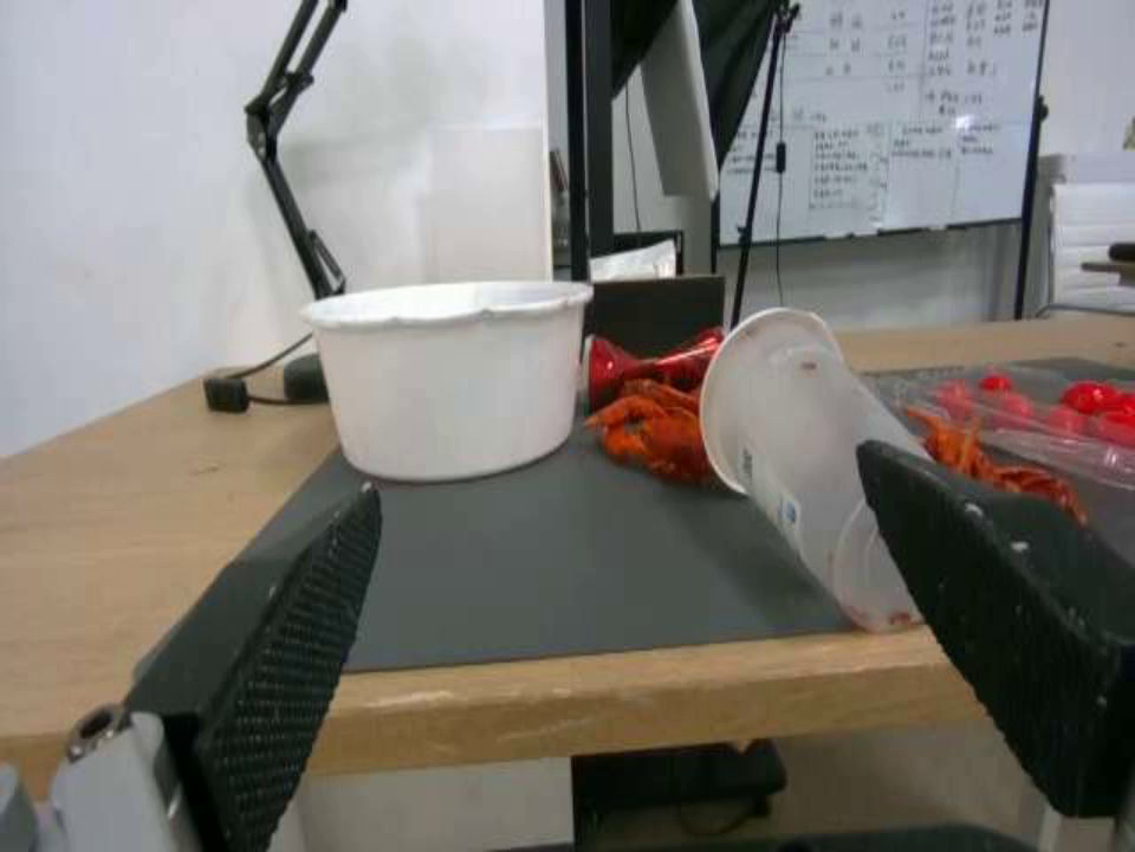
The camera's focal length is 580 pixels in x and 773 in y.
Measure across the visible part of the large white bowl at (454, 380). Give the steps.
Physical size ≈ 17.7 cm
Edges: (327, 388), (576, 374)
Size in the image = sqrt((576 - 327)^2 + (388 - 374)^2) = 249 px
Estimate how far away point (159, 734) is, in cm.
6.2
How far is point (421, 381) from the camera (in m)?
0.367
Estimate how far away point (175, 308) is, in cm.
81.6
